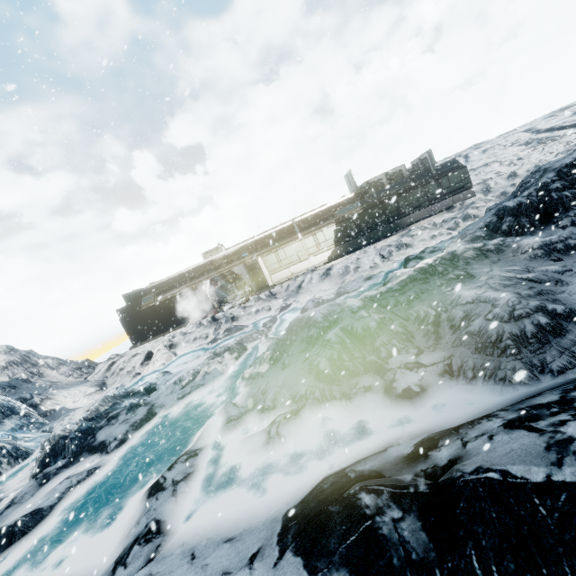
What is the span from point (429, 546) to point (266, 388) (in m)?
6.46

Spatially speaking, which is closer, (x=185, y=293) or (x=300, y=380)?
(x=300, y=380)

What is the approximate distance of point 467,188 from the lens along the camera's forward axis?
23250 millimetres

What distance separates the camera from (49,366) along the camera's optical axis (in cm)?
2198

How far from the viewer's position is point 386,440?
18.4 ft

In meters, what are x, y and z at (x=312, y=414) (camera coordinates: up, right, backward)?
(-3.22, 0.63, -7.34)

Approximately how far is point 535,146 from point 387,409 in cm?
3933

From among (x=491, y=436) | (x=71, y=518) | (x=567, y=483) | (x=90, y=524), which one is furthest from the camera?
(x=71, y=518)

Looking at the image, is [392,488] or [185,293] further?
[185,293]

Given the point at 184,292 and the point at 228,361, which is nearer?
the point at 228,361

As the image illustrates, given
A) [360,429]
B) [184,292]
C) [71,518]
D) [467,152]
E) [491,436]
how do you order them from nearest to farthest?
[491,436], [360,429], [71,518], [184,292], [467,152]

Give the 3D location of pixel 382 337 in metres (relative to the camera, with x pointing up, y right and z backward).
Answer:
(-1.36, 2.60, -7.97)

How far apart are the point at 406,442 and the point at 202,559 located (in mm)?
3876

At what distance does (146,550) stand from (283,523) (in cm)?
285

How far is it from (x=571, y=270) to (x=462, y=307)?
323 cm

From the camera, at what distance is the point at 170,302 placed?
84.8 ft

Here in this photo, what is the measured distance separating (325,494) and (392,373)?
11.0ft

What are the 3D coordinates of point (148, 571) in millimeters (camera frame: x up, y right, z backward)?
(-4768, -2342, -4852)

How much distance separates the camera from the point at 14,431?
15477 millimetres

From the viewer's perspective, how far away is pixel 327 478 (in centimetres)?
513

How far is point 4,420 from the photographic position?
53.0ft

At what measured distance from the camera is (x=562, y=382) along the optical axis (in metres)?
5.04

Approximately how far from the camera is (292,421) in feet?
23.8
